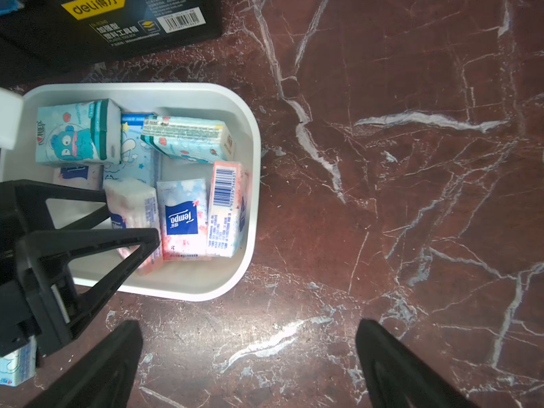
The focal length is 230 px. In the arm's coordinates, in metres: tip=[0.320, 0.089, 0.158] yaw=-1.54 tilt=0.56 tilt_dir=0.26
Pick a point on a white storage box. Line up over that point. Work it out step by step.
White storage box: pixel (200, 279)
Going straight down, the gripper lands at: (269, 264)
Gap right in the picture ≈ -0.057 m
Gap up in the picture ≈ -0.005 m
Picture right, in the arm's axes = (cos(yaw), sin(yaw)) = (cos(-1.54), sin(-1.54)) = (0.031, -1.000)
Picture up, in the arm's axes = (-sin(yaw), cos(yaw)) = (1.000, 0.031)
Move = gap right × picture right + gap up × picture up = -0.057 × (0.031, -1.000) + (-0.005) × (1.000, 0.031) = (-0.007, 0.057) m
Target = tip + move = (0.320, 0.089) + (-0.007, 0.057) = (0.313, 0.146) m
Length of the move = √((-0.007)² + 0.057²) = 0.057 m
Lined up before the move (within 0.02 m)? 0.057 ≥ 0.02, so no
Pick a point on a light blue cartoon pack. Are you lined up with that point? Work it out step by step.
Light blue cartoon pack: pixel (77, 129)
Going straight down, the gripper lands at: (269, 264)
Gap right in the picture ≈ -0.171 m
Gap up in the picture ≈ 0.119 m
Picture right, in the arm's axes = (cos(yaw), sin(yaw)) = (cos(-1.54), sin(-1.54)) = (0.031, -1.000)
Picture up, in the arm's axes = (-sin(yaw), cos(yaw)) = (1.000, 0.031)
Move = gap right × picture right + gap up × picture up = -0.171 × (0.031, -1.000) + 0.119 × (1.000, 0.031) = (0.114, 0.175) m
Target = tip + move = (0.320, 0.089) + (0.114, 0.175) = (0.434, 0.264) m
Length of the move = √(0.114² + 0.175²) = 0.209 m
Lined up (within 0.02 m)? 0.209 ≥ 0.02, so no
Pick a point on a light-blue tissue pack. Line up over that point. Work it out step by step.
Light-blue tissue pack: pixel (138, 166)
Going straight down, the gripper lands at: (269, 264)
Gap right in the picture ≈ -0.129 m
Gap up in the picture ≈ 0.093 m
Picture right, in the arm's axes = (cos(yaw), sin(yaw)) = (cos(-1.54), sin(-1.54)) = (0.031, -1.000)
Picture up, in the arm's axes = (-sin(yaw), cos(yaw)) = (1.000, 0.031)
Move = gap right × picture right + gap up × picture up = -0.129 × (0.031, -1.000) + 0.093 × (1.000, 0.031) = (0.089, 0.132) m
Target = tip + move = (0.320, 0.089) + (0.089, 0.132) = (0.409, 0.221) m
Length of the move = √(0.089² + 0.132²) = 0.159 m
Lined up before the move (within 0.02 m)? 0.159 ≥ 0.02, so no
